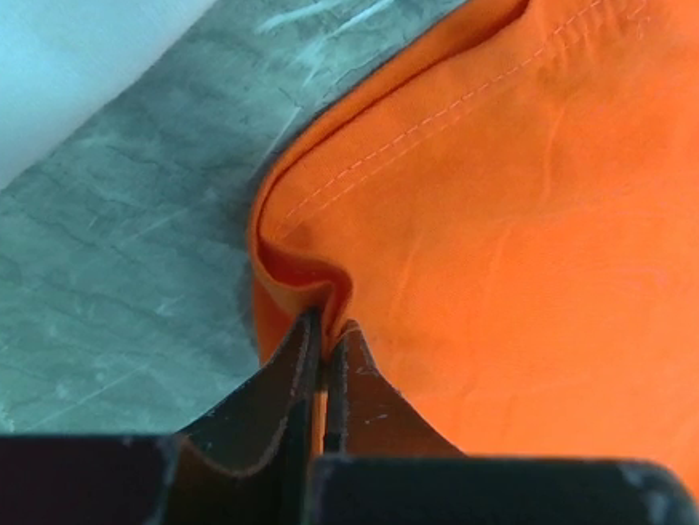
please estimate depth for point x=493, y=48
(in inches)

I'd say 5.7 in.

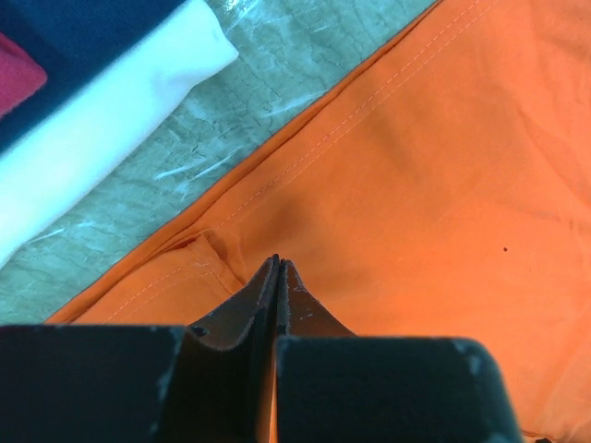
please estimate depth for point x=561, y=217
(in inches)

I'd say 9.8 in.

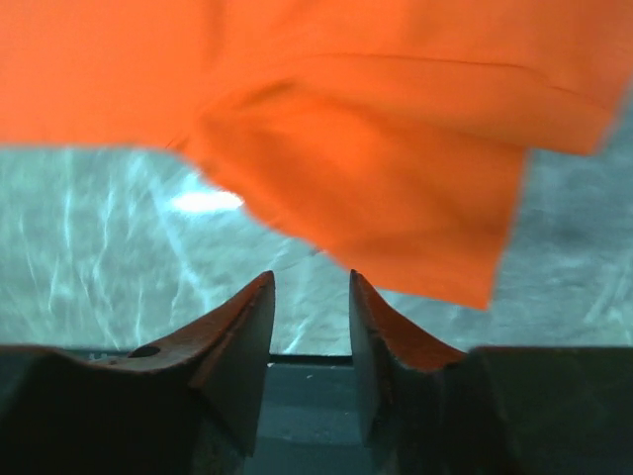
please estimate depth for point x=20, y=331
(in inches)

I'd say 11.8 in.

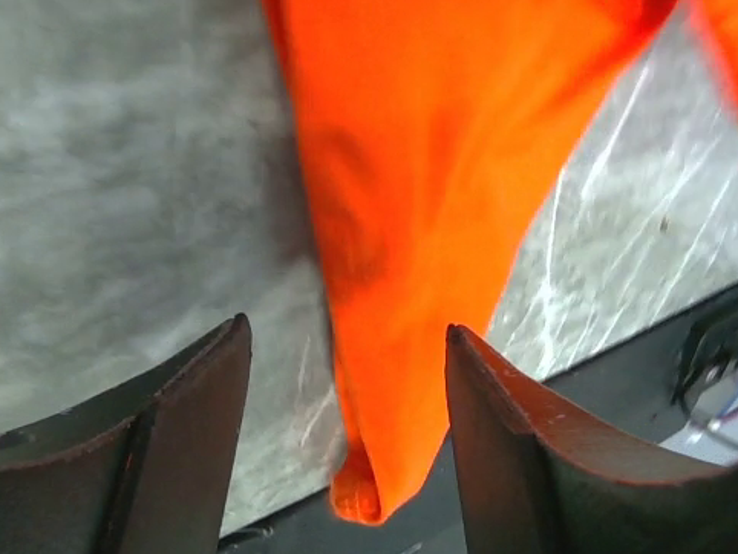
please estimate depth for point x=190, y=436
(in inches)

I'd say 4.0 in.

